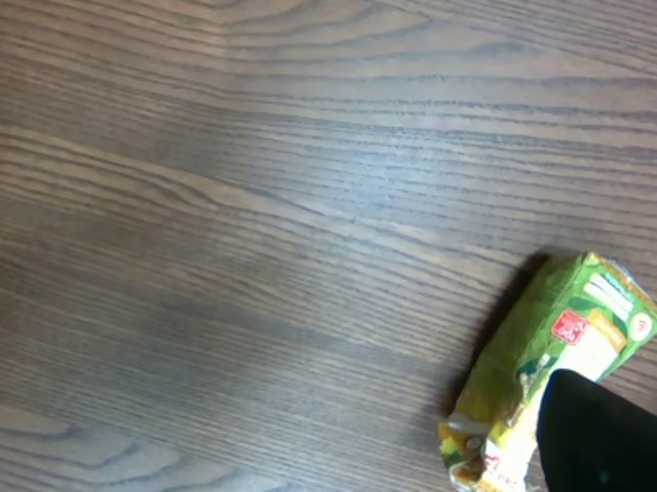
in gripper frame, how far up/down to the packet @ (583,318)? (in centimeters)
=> The up/down move of the end effector in its own frame that lines it up with the packet @ (583,318) is 9.2 centimeters down.
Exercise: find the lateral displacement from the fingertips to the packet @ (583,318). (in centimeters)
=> Roughly 16.6 centimeters to the right for the packet @ (583,318).
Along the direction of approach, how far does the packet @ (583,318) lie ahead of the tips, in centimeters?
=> Approximately 14.4 centimeters.
